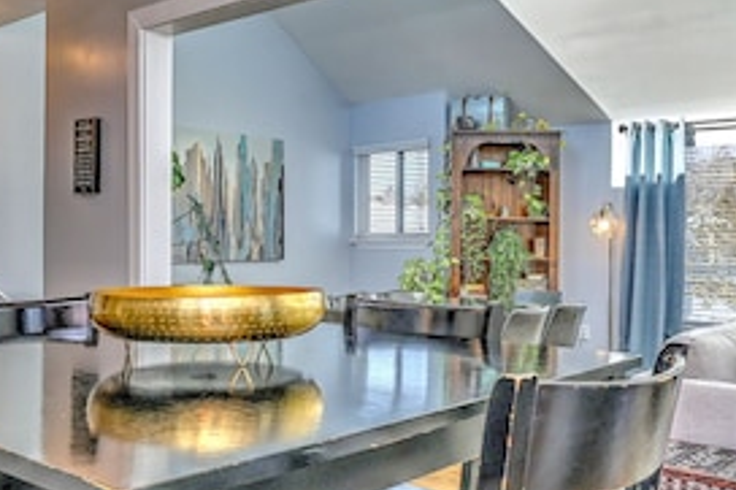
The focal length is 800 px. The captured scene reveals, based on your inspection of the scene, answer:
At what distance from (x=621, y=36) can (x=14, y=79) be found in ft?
12.7

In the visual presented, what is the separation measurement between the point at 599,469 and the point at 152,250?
3.14m

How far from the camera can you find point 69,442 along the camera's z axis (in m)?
0.84

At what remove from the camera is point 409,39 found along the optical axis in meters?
5.87

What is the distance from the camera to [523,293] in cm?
539

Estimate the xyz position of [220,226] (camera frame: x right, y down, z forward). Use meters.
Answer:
(-1.04, -0.12, 5.75)

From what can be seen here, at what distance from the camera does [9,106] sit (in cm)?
517

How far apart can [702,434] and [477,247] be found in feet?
10.0

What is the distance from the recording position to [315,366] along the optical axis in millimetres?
1409

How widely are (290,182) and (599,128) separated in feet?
7.89

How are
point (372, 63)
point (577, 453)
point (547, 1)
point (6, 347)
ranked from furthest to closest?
1. point (372, 63)
2. point (547, 1)
3. point (6, 347)
4. point (577, 453)

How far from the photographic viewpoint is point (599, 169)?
6167 mm

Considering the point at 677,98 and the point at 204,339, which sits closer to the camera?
the point at 204,339

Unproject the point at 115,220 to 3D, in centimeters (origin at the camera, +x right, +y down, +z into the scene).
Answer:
(-117, -11, 380)

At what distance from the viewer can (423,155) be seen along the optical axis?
632 centimetres

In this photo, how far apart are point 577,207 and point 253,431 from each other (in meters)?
5.68

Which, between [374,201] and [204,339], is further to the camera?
[374,201]

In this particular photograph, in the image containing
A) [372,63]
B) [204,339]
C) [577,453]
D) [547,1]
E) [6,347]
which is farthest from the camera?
[372,63]

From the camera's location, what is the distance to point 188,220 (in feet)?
18.3

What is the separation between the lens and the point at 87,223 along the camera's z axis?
156 inches

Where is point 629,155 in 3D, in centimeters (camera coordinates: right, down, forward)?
(196, -66, 601)

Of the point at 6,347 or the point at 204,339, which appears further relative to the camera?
the point at 6,347

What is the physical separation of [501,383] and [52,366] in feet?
3.16
